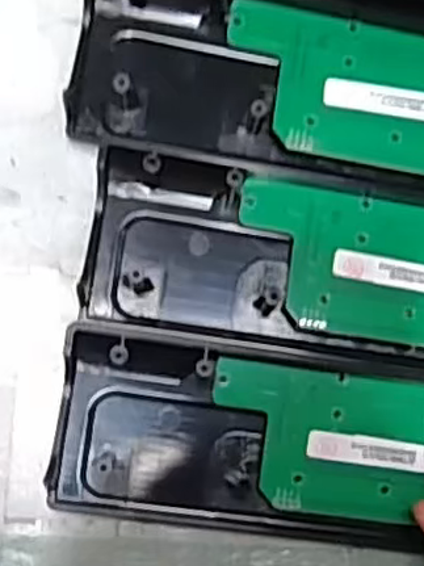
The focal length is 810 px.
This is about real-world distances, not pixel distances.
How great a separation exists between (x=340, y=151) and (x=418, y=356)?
86 mm

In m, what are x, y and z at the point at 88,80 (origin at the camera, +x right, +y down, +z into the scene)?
(-0.045, -0.075, 0.325)

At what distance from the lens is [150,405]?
1.011 feet

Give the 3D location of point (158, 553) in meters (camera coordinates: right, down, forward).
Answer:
(-0.021, 0.104, 0.306)

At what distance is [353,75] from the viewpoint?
327 millimetres

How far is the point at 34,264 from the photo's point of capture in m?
0.319

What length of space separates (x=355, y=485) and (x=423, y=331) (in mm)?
66

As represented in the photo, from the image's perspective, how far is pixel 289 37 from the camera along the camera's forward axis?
12.89 inches

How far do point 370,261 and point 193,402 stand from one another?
0.087 m

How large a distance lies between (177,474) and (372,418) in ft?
0.253

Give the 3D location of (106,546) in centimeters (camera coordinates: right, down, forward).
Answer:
(-4.0, 10.0, 30.5)

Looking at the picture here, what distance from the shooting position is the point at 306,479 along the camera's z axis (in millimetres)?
298

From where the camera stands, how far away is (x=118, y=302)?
1.025ft

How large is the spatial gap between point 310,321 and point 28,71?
143mm

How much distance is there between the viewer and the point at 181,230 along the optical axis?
0.319 m

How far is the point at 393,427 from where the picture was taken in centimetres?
30.2

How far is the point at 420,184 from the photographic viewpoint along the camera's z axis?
1.072 ft

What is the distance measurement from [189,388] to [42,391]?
0.055m
